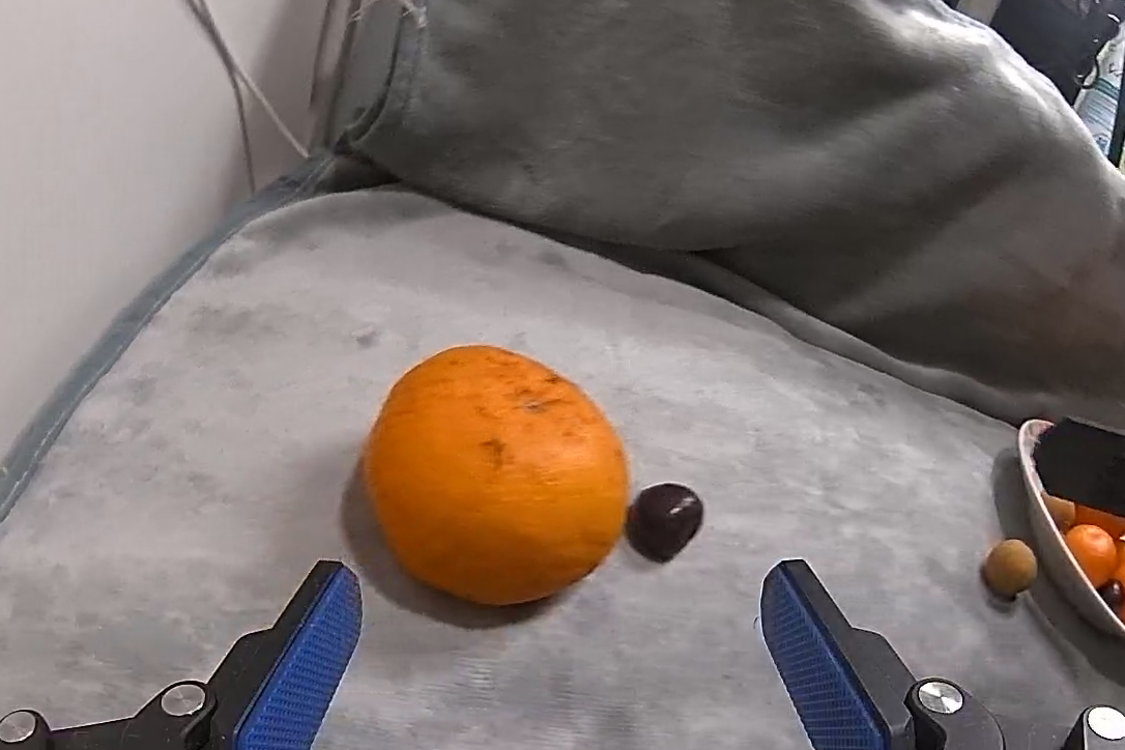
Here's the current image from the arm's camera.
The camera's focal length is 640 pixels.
- If a person looks straight into the lens, is the big orange near (495, 476) on their left side relative to the small brown fruit near (1011, 568)?
- No.
- From the camera, which is not to the left of the other, the big orange near (495, 476) or the small brown fruit near (1011, 568)?
- The small brown fruit.
- If the big orange near (495, 476) gets picked up only if it is not farther from the camera than the small brown fruit near (1011, 568), does the big orange near (495, 476) get picked up?
- Yes.
